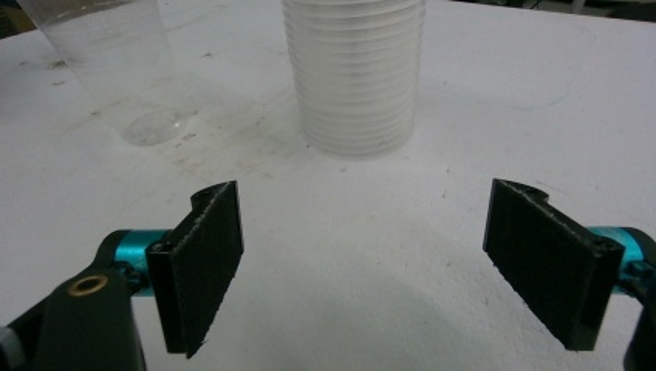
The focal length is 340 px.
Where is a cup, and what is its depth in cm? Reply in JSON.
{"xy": [105, 34], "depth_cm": 17.2}
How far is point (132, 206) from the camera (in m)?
0.178
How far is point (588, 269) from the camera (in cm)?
6.4
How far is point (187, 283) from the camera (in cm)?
6.9
